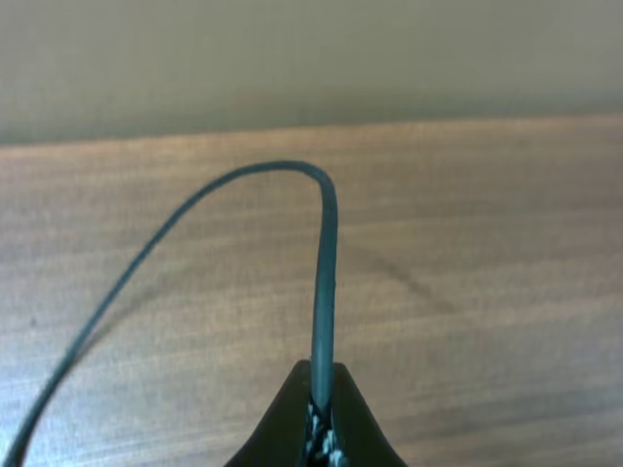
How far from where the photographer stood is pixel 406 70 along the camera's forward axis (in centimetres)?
32.0

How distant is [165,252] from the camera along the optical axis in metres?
0.267

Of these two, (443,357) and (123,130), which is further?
(123,130)

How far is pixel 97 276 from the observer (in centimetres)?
25.6

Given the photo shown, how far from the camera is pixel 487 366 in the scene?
0.231 meters

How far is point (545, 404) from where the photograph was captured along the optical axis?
0.723 ft

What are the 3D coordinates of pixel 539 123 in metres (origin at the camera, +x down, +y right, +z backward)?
(-0.093, 0.193, -0.348)

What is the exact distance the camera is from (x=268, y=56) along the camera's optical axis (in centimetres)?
29.5

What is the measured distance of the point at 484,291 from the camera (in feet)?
0.846

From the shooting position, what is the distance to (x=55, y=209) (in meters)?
0.283

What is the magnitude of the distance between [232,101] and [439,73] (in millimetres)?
162

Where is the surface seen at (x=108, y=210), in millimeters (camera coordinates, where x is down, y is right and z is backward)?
(-15, -135, -284)

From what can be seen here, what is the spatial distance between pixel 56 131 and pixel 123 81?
73mm

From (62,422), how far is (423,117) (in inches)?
12.91

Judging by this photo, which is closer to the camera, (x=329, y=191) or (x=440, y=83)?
(x=329, y=191)

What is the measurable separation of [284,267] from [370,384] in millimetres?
86

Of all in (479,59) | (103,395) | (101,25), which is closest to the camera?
(103,395)

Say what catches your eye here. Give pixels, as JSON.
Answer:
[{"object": "cable", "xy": [323, 271]}]
